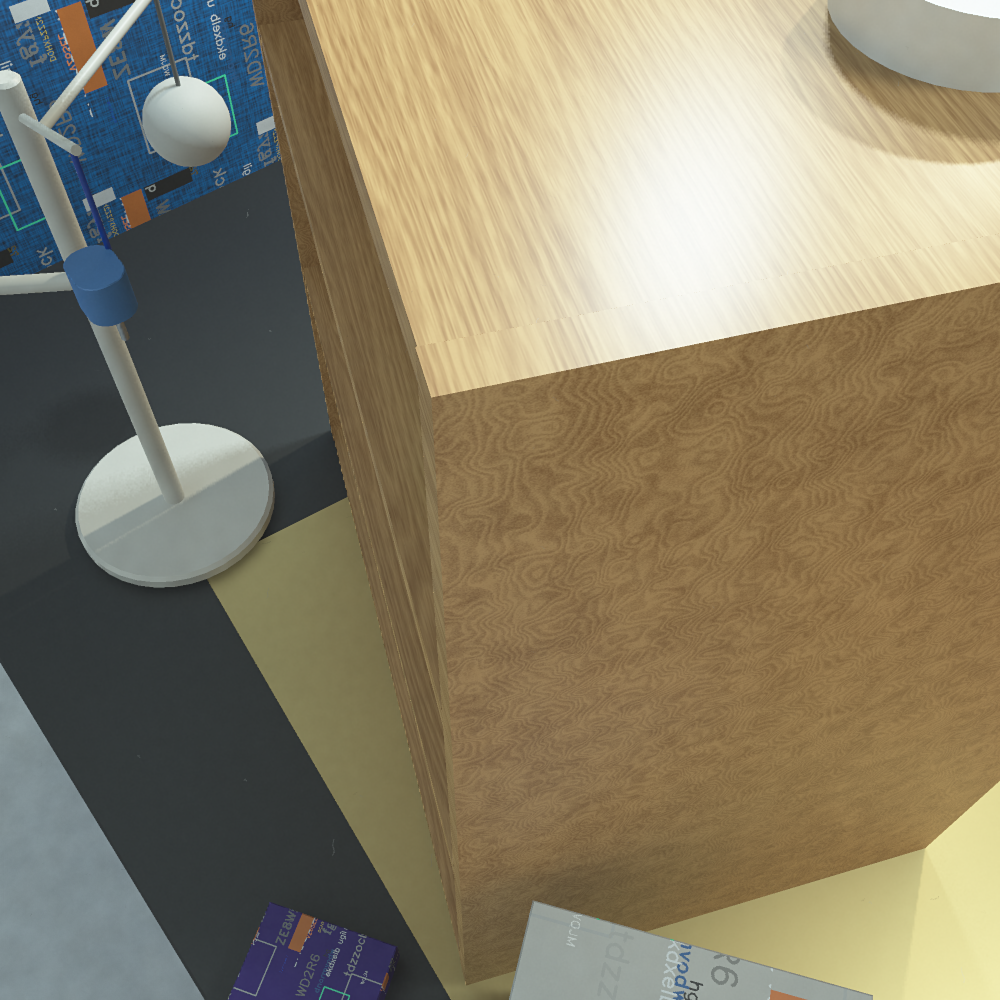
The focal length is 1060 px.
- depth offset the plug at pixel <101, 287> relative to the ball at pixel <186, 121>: -148 millimetres
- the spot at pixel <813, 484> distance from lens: 271 millimetres
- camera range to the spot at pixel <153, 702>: 763 millimetres
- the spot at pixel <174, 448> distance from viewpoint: 876 millimetres
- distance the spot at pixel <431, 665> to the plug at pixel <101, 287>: 290 millimetres
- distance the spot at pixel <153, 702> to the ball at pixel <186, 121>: 399 millimetres
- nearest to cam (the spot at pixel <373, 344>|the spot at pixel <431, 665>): the spot at pixel <431, 665>
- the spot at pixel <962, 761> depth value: 546 millimetres
